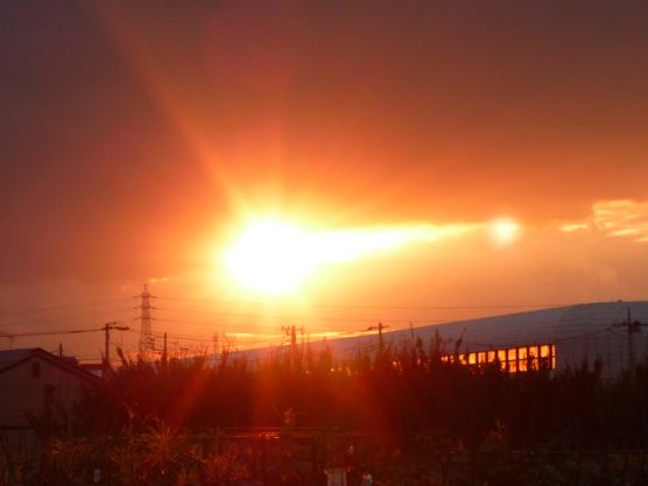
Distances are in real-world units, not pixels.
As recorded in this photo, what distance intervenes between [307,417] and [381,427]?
2.40m

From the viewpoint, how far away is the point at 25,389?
169 ft

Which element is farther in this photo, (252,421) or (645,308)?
(645,308)

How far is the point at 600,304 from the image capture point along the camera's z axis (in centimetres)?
5252

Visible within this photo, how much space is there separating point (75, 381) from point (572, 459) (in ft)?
159

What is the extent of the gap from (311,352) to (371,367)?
3.87m

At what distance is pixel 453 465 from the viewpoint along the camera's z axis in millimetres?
9049

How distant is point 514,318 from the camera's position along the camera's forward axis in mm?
56890

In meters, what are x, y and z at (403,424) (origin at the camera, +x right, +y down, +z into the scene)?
(1.56, 3.56, 18.41)

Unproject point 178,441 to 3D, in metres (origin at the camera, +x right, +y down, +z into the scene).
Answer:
(-1.24, 1.71, 8.22)

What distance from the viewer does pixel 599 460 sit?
9423 millimetres

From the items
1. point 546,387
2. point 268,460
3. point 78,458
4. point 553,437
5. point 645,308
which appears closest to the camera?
point 78,458

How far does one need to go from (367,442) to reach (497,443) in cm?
294

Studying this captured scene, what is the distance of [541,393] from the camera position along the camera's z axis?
1827cm

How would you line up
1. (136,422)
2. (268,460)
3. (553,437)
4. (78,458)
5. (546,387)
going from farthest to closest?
(136,422)
(546,387)
(553,437)
(268,460)
(78,458)

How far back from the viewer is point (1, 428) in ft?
38.9

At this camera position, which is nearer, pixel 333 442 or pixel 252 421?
pixel 333 442

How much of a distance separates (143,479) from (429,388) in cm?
1144

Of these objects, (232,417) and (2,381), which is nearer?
(232,417)

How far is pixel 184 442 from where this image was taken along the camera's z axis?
8375mm

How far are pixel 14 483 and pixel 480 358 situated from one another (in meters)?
15.6

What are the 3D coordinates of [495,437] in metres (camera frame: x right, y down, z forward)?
(1.67, 1.90, 9.11)

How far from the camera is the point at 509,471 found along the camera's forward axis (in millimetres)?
8698
